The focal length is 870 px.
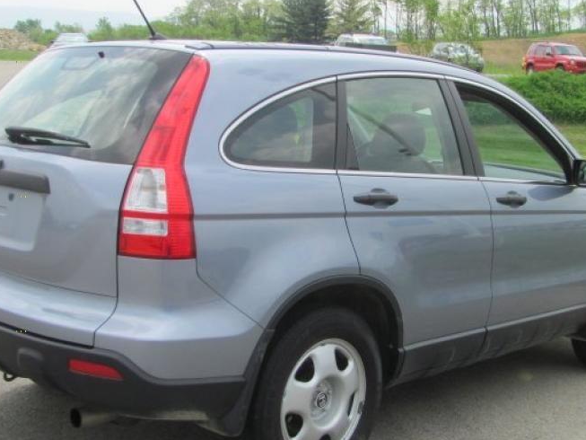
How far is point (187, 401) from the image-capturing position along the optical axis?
10.7 feet

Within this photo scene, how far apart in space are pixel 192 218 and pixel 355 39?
2980 millimetres

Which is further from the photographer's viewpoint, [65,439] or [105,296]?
[65,439]

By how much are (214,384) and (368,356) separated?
90cm

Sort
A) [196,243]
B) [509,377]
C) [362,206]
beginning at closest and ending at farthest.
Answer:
[196,243] → [362,206] → [509,377]

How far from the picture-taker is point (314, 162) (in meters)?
3.78

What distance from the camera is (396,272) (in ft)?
13.0

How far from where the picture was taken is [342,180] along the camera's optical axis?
12.5 feet

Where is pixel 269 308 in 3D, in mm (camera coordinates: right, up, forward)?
(-91, -347, 3410)

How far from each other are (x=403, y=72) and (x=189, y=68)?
132 cm

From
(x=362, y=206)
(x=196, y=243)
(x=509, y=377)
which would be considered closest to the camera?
(x=196, y=243)

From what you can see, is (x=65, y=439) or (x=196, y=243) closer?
(x=196, y=243)

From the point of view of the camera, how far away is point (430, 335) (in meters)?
4.26

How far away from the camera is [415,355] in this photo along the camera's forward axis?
4189 mm

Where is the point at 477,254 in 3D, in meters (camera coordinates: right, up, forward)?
(0.94, -0.18, 4.44)

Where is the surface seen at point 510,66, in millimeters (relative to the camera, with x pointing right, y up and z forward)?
(15720, 11071, 62994)

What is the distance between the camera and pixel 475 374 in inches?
221

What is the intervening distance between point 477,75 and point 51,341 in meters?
2.86

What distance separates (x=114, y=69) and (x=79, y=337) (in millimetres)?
1196

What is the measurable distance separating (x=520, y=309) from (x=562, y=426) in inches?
26.4

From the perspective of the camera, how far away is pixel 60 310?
3319mm

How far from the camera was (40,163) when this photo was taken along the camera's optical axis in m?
3.51

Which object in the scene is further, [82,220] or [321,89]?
[321,89]
